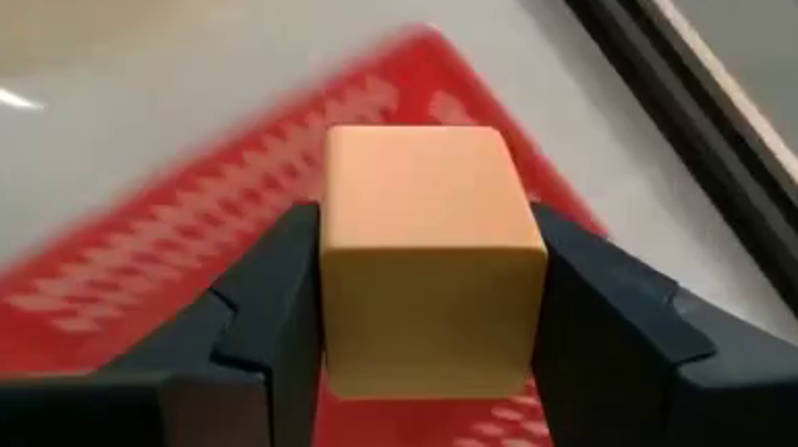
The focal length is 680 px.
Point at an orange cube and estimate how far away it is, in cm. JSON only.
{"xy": [421, 245], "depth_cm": 8.2}
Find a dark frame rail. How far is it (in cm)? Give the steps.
Position in the image: (645, 50)
Edges: (632, 91), (698, 37)
Size in the image = sqrt((698 - 632)^2 + (91 - 37)^2) = 85 px
True size ≈ 3.1 cm
Distance from the camera = focal length * true size / size in the image = 680 * 3.1 / 85 = 24.8 cm
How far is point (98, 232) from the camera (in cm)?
17.1
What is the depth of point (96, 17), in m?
0.253
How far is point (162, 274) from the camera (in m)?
0.188
